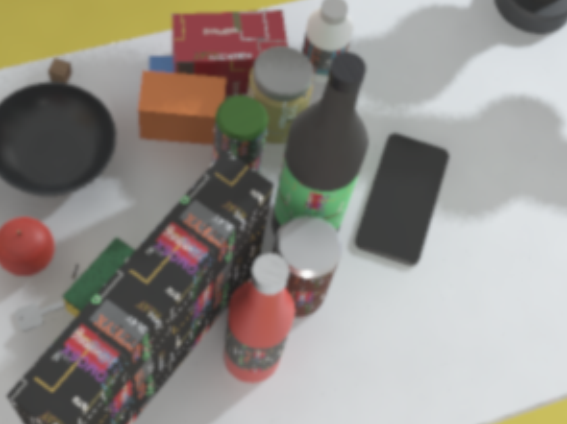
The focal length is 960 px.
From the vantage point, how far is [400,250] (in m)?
1.061

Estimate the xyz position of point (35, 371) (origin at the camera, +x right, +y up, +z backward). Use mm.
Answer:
(-198, -128, -765)

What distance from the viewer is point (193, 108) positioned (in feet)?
3.457

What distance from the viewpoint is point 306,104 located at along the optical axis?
3.485 feet

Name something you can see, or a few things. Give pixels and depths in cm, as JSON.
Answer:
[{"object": "bottle", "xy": [258, 321], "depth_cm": 84.5}, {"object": "box", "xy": [145, 319], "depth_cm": 79.4}, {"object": "phone", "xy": [402, 200], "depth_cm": 108.9}]

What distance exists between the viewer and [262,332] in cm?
85.5

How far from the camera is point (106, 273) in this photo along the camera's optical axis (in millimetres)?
981

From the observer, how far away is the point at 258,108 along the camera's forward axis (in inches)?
38.41

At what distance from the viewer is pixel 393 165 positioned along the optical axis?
3.635ft

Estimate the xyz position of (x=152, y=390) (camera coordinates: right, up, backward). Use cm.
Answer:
(-12.9, -17.6, -94.4)

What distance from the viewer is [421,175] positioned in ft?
3.629
